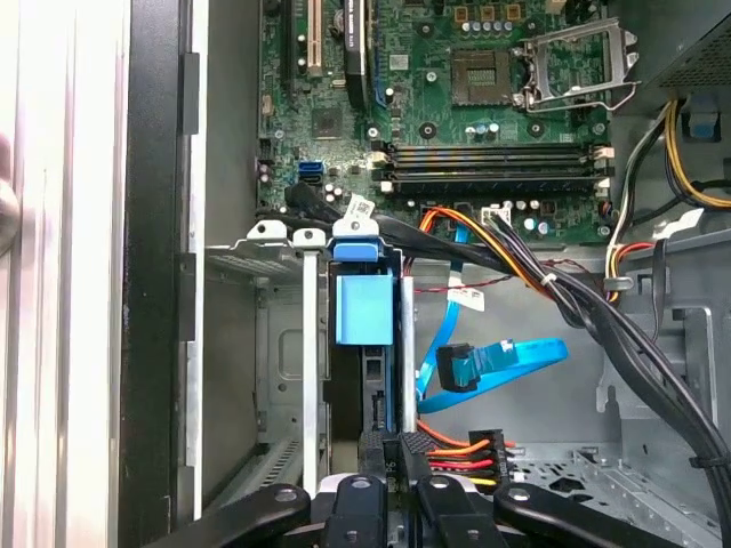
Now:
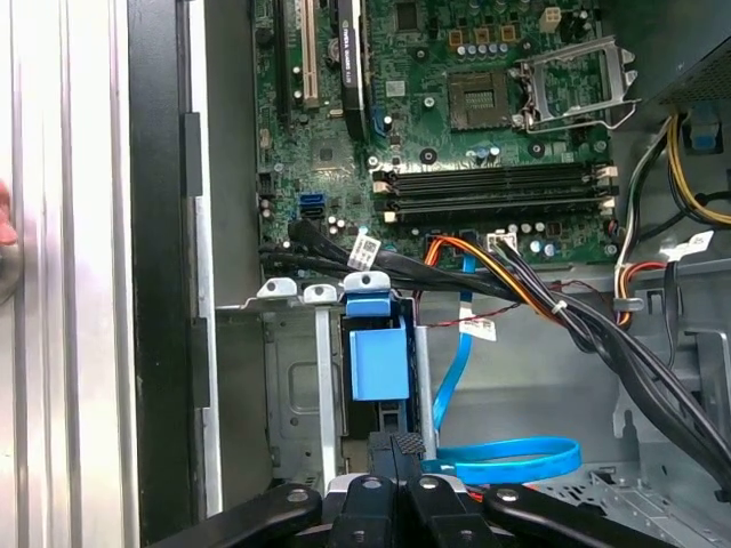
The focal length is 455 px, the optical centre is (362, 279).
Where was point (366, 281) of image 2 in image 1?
[355, 227]
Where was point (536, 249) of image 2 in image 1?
[530, 227]
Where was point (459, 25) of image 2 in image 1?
[466, 2]
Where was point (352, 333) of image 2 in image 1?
[339, 278]
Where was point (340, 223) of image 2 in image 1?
[337, 191]
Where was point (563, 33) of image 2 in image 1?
[568, 15]
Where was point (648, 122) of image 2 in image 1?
[647, 108]
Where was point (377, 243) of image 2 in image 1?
[371, 205]
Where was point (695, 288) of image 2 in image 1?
[683, 266]
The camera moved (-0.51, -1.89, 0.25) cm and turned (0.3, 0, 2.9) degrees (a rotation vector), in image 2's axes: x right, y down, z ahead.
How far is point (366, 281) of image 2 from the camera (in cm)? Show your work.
Match in image 1: (355, 227)
Lens distortion: small
Without the rotation = (355, 227) rotated by (-0.3, 0, -2.9) degrees = (352, 230)
Shift in y = 230 - 281 = -51 px
Pixels from centre = 230 - 279 = -49 px
Depth = (focal length * move down - pixels from centre * move ahead) / shift = (455 * (-1.89) - (-49) * 0.25) / (-51) = (-859.95 - (-12.25)) / (-51) = -847.7 / (-51) = 16.6 cm
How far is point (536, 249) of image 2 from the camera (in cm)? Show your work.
Match in image 1: (530, 227)
Lens distortion: small
Without the rotation = (530, 227) rotated by (-0.3, 0, -2.9) degrees = (527, 221)
Shift in y = 221 - 249 = -28 px
Pixels from centre = 221 - 279 = -58 px
Depth = (focal length * move down - pixels from centre * move ahead) / shift = (455 * (-1.89) - (-58) * 0.25) / (-28) = (-859.95 - (-14.5)) / (-28) = -845.45 / (-28) = 30.2 cm
